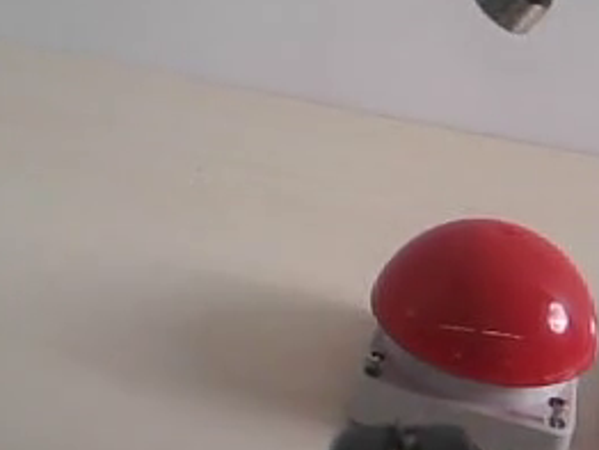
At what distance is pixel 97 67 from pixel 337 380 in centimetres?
30.0

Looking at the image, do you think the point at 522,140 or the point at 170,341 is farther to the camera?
the point at 522,140

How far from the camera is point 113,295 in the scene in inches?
18.63

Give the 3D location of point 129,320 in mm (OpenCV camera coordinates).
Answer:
(-68, 39, 461)

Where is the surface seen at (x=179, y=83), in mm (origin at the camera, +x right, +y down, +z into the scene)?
(-70, -84, 671)

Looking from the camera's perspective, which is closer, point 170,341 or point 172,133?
point 170,341

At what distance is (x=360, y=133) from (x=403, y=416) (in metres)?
0.297

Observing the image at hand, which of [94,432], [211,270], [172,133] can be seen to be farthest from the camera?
[172,133]

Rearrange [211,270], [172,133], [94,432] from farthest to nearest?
[172,133] > [211,270] > [94,432]

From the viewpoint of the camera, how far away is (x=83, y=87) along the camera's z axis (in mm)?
642

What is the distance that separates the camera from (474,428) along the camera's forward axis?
37.8 centimetres

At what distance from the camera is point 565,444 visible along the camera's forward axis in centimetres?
37.4

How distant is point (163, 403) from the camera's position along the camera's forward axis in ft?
1.378

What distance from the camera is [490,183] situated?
0.628m

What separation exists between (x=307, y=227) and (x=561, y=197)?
6.50 inches

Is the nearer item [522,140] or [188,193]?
[188,193]

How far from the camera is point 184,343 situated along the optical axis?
17.85 inches

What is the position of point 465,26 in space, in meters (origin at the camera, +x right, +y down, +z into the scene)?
(0.096, -0.116, 0.646)

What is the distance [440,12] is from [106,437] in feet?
1.132

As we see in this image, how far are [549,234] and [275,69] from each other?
195 millimetres

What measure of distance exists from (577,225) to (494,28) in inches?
5.01

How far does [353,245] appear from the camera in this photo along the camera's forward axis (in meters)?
0.544

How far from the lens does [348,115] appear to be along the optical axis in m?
0.676
